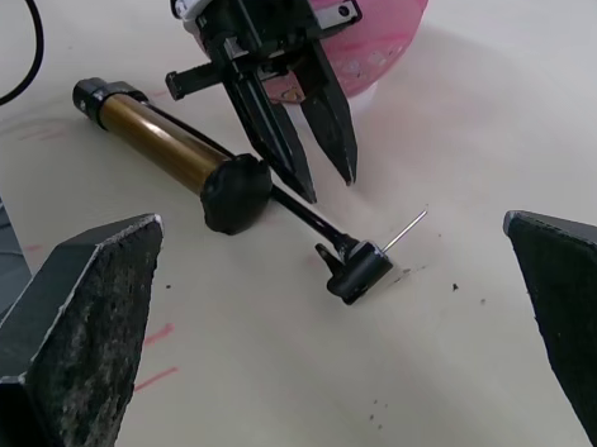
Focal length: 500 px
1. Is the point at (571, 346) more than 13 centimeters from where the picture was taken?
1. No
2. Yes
1
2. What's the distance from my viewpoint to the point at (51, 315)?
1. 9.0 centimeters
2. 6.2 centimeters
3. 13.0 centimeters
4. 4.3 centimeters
2
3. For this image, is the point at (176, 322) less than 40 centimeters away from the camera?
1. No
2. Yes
2
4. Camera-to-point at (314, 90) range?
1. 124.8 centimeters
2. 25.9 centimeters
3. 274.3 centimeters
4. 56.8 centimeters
2
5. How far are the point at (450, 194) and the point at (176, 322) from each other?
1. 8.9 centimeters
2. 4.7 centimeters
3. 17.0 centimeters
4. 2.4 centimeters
3
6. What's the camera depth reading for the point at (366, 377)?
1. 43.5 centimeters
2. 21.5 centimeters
2
